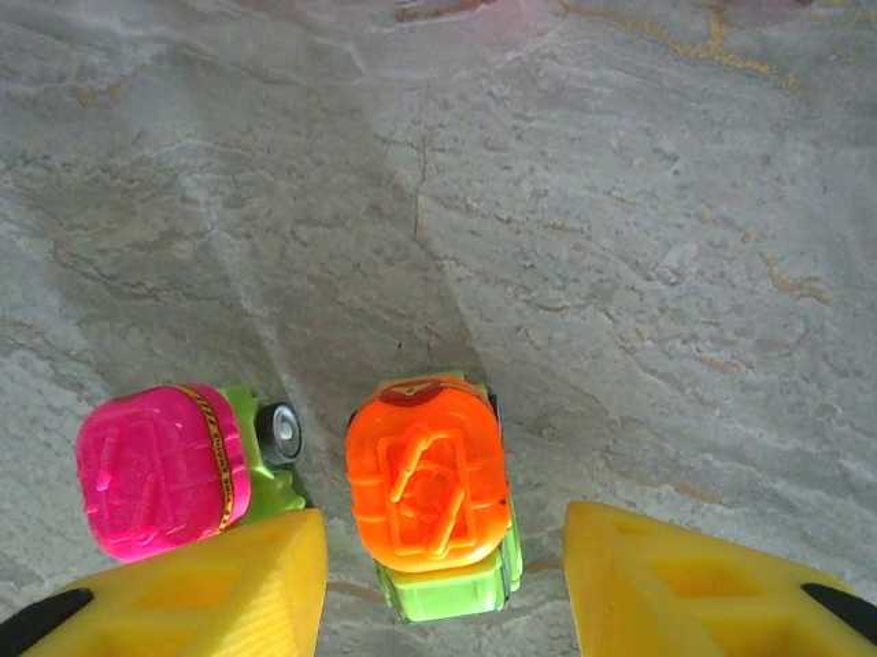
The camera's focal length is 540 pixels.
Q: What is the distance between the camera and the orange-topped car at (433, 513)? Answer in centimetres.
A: That's 8.1 centimetres.
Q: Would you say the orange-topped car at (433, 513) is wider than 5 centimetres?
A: No
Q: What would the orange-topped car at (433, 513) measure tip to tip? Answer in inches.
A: I'd put the orange-topped car at (433, 513) at 1.6 inches.
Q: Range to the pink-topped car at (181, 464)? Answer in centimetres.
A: About 8.8 centimetres.
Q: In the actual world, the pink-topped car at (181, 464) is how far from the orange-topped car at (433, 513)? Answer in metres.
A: 0.043 metres or so.
